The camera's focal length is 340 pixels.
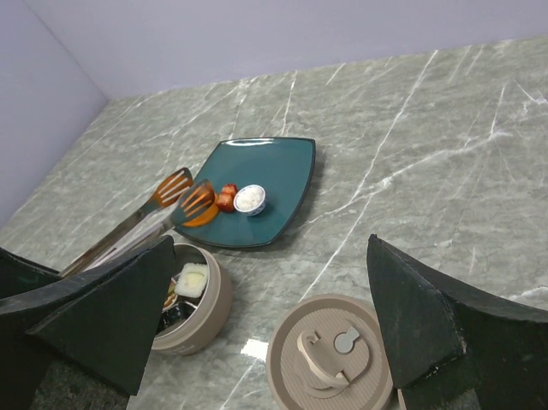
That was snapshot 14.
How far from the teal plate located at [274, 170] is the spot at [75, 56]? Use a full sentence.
The distance of the spot at [75, 56] from the teal plate located at [274, 170] is about 26.7 in.
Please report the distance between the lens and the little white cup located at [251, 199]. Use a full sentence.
Measured from the camera, the little white cup located at [251, 199] is 16.6 in away.
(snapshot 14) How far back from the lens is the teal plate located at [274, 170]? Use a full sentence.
The camera is separated from the teal plate located at [274, 170] by 18.4 in.
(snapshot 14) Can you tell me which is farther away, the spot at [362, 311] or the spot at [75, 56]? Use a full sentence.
Of the spot at [362, 311] and the spot at [75, 56], the camera is farther from the spot at [75, 56].
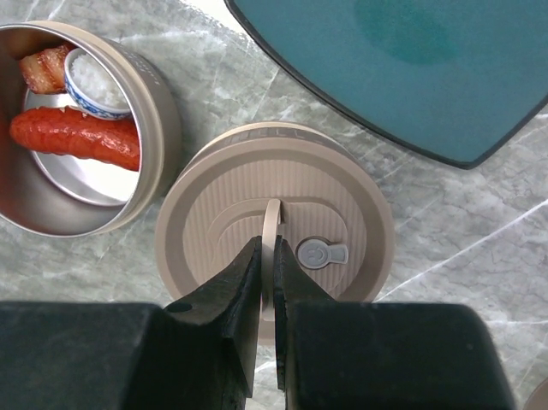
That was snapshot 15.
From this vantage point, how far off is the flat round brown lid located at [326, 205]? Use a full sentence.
The flat round brown lid located at [326, 205] sits 6.2 in from the camera.
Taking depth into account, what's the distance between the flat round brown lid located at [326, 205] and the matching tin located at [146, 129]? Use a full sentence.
Taking depth into account, the flat round brown lid located at [326, 205] and the matching tin located at [146, 129] are 3.9 in apart.
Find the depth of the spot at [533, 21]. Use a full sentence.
The camera sees the spot at [533, 21] at a depth of 6.8 in.
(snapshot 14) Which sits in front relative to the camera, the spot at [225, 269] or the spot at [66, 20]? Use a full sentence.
Of the spot at [225, 269] and the spot at [66, 20], the lower depth value goes to the spot at [225, 269].
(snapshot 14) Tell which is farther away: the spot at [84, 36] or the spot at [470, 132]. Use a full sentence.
Of the pair the spot at [84, 36] and the spot at [470, 132], the one farther out is the spot at [84, 36].
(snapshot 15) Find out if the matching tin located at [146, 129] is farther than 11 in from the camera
No
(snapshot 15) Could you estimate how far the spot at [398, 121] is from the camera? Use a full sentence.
From where the picture was taken, the spot at [398, 121] is about 7.5 in away.
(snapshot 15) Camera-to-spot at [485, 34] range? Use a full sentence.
Looking through the camera, the spot at [485, 34] is about 7.0 in away.
